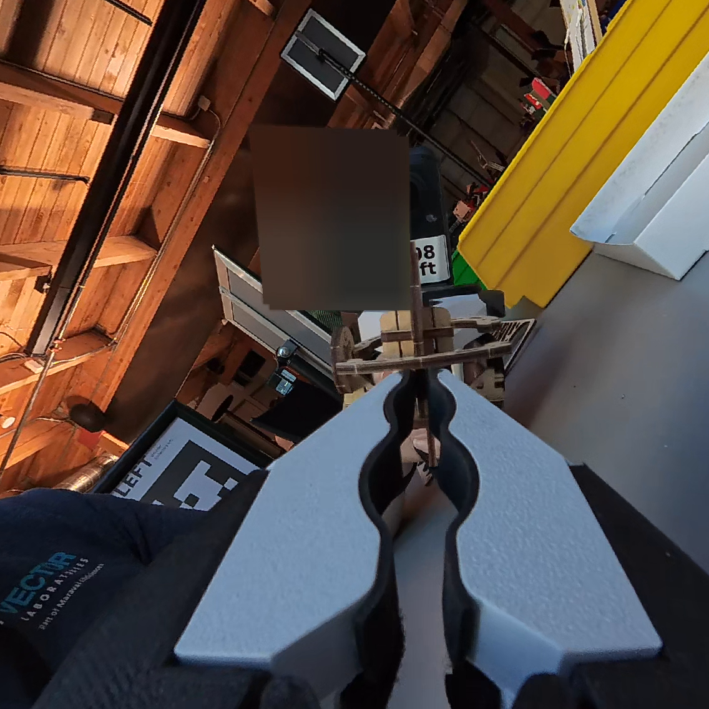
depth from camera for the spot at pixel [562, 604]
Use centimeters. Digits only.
6.3
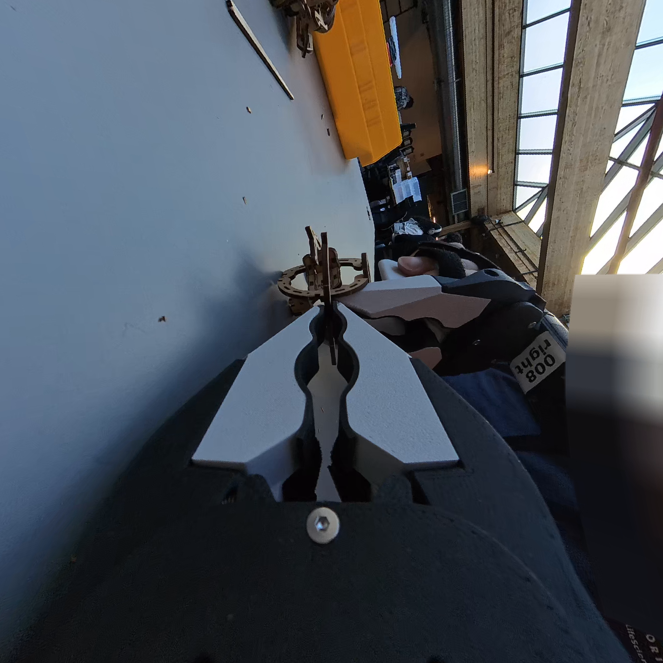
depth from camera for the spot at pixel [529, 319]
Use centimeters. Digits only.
19.2
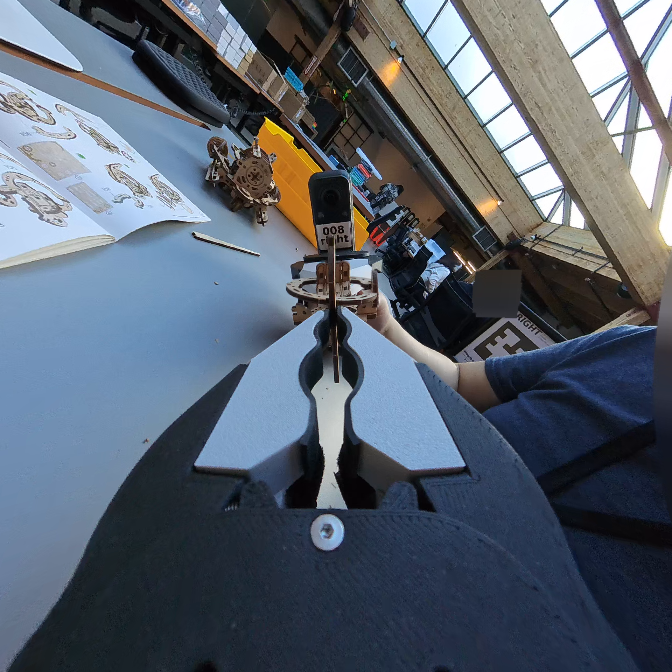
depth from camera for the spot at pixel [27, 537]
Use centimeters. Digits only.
9.6
